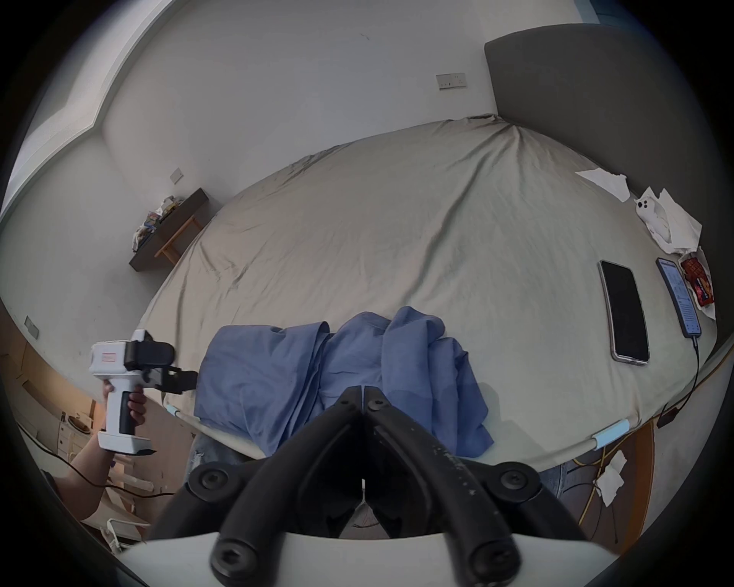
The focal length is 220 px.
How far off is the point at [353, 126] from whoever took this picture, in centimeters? approx. 106.9 cm
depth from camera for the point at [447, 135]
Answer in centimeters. approx. 72.5 cm
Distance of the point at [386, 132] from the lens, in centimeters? approx. 108.2 cm
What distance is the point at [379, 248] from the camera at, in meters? approx. 0.369 m
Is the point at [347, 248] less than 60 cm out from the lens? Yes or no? yes
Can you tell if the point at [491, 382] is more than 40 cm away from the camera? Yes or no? no
